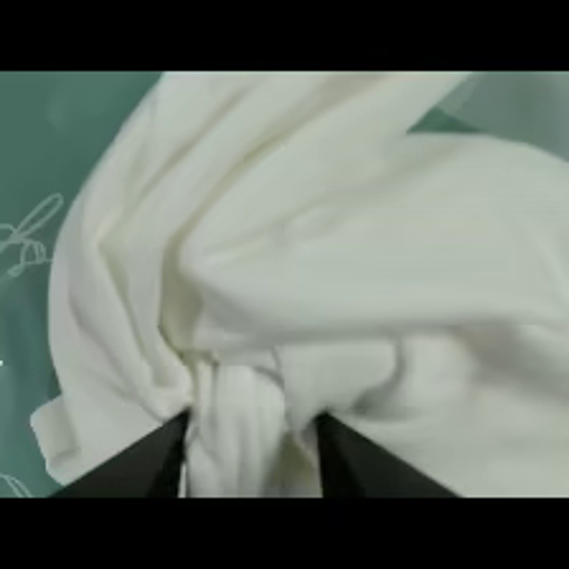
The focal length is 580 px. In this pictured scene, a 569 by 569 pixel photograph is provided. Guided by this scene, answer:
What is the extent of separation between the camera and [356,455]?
0.518 ft

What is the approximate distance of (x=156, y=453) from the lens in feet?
0.515

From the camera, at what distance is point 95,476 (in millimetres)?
141

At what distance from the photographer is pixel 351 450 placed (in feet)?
0.530

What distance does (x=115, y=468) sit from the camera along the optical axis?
5.68 inches
